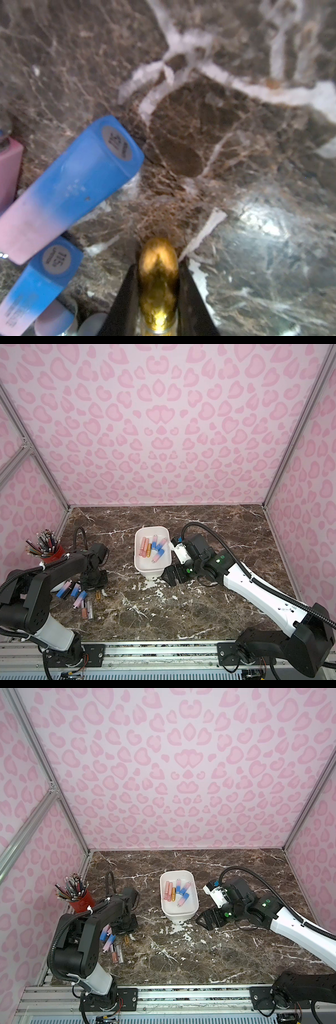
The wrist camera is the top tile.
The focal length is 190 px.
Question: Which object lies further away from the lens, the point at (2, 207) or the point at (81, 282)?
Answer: the point at (81, 282)

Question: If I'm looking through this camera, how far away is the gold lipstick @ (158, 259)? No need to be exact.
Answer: approximately 8 centimetres

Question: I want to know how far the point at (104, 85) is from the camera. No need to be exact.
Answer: approximately 6 centimetres

